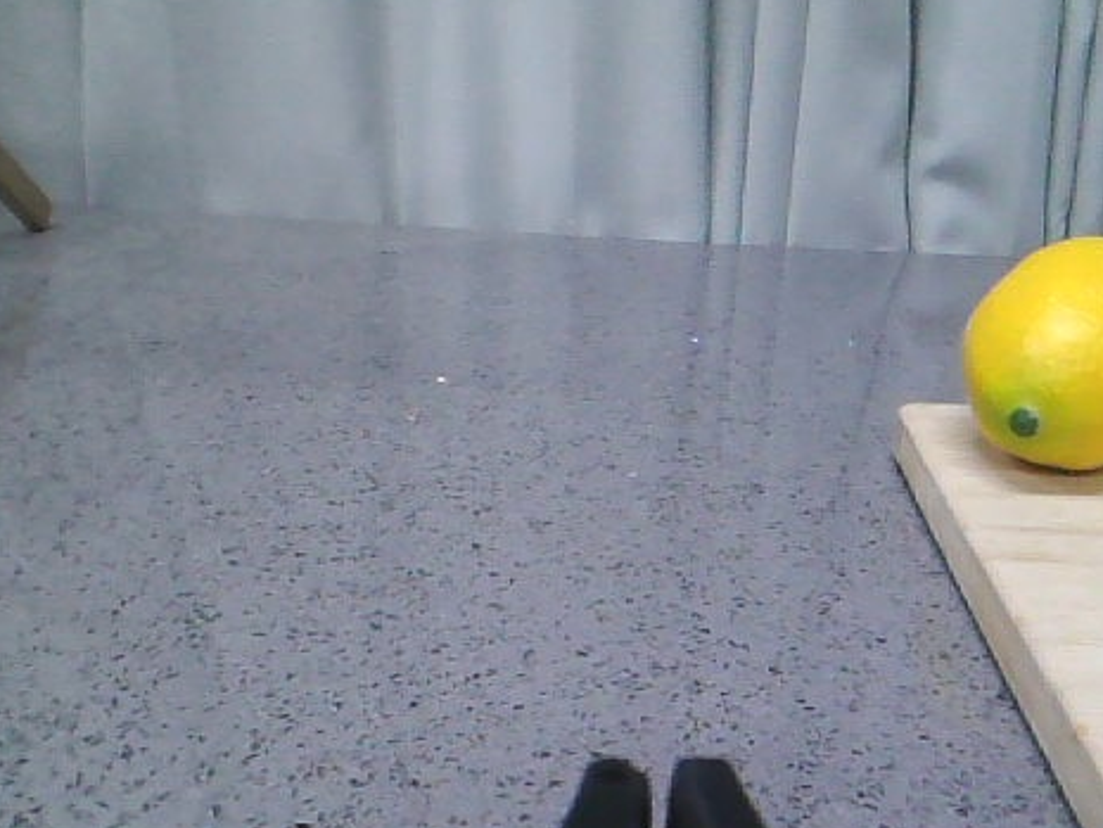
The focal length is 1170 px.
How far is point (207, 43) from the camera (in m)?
0.660
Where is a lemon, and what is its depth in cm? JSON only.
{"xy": [1085, 354], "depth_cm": 32.6}
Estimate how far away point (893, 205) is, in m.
0.712
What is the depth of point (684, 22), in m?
0.664
